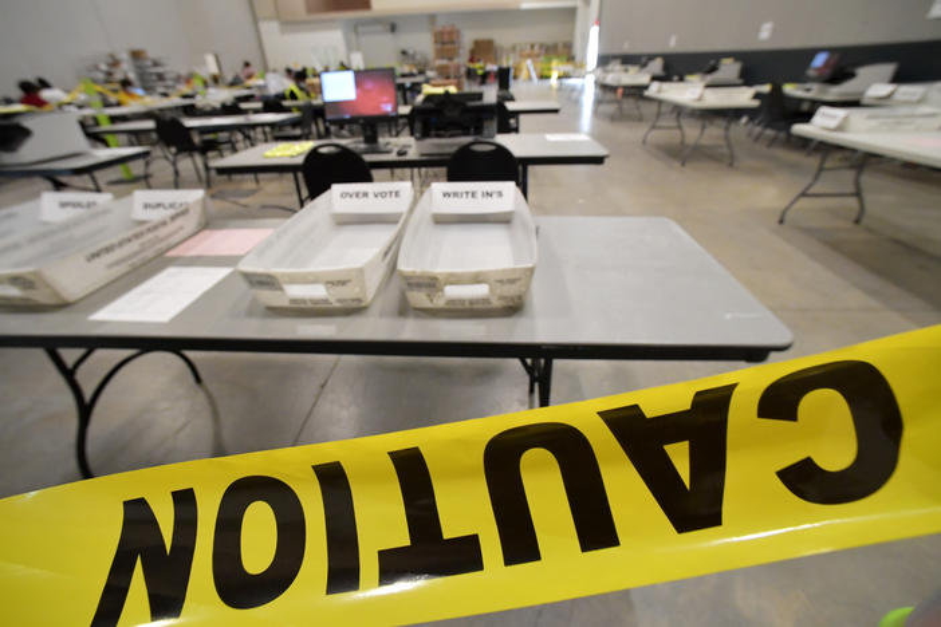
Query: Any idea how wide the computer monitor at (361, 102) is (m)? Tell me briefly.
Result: roughly 0.44 meters
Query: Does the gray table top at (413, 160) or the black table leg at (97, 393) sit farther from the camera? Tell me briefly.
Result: It would be the gray table top.
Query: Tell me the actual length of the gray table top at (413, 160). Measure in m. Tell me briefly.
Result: 2.18 meters.
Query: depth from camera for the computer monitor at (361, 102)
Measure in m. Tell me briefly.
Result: Somewhere near 2.68 meters.
